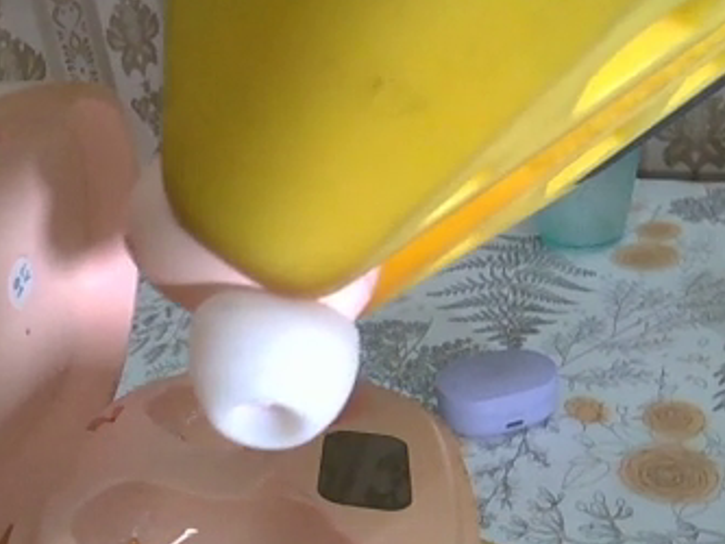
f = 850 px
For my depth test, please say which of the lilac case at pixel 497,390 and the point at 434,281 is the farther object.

The point at 434,281

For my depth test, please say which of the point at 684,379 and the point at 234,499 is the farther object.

The point at 684,379

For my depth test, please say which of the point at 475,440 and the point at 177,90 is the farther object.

The point at 475,440

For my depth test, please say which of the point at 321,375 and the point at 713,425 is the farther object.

The point at 713,425

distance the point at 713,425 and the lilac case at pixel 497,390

9.7 centimeters

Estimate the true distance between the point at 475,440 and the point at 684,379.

11.3 centimeters

